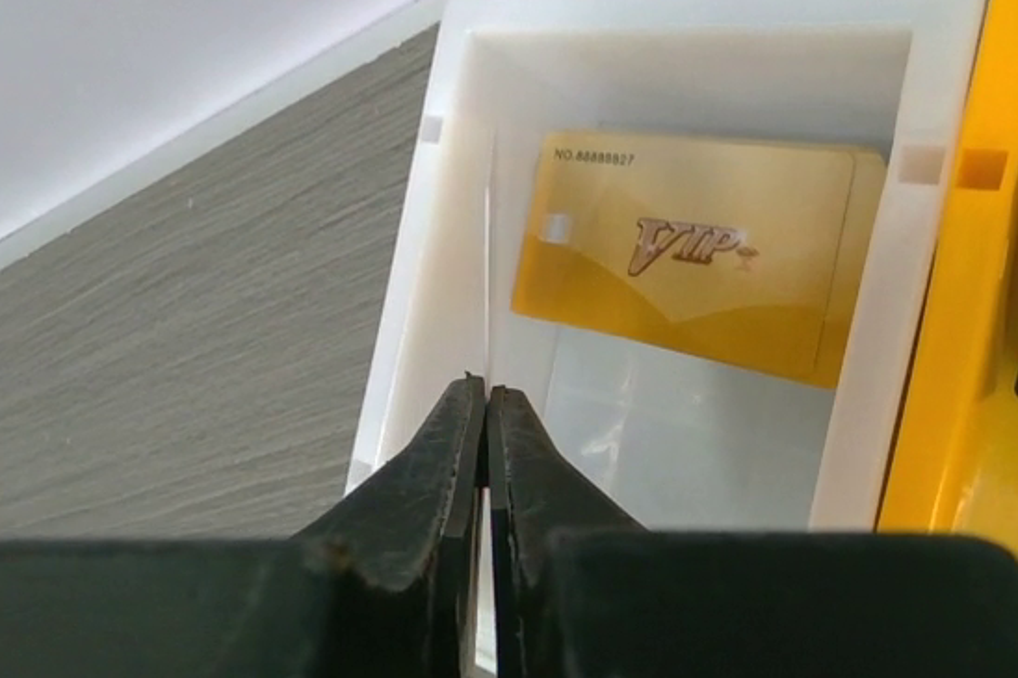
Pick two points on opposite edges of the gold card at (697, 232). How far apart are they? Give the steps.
Actual size ≈ 5.4 cm
Opposite edges: (671, 348), (718, 142)
Apparent size = √((718 − 671)² + (348 − 142)²) = 211 px
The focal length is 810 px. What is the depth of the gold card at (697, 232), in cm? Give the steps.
Distance from the camera = focal length × actual size / apparent size = 810 × 5.4 / 211 = 20.7 cm
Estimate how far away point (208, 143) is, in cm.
37.3
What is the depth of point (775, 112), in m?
0.189
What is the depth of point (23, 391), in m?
0.439
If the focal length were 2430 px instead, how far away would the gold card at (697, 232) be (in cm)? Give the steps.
Distance from the camera = focal length × actual size / apparent size = 2430 × 5.4 / 211 = 62.2 cm
